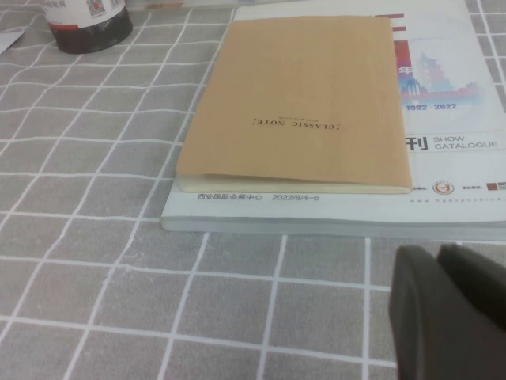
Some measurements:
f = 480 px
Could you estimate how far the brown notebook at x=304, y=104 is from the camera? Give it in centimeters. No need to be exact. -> 34 cm from the camera.
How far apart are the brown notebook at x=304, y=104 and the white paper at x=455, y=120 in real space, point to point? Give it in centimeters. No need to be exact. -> They're about 10 cm apart.
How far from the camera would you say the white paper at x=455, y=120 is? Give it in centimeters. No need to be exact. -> The camera is 33 cm from the white paper at x=455, y=120.
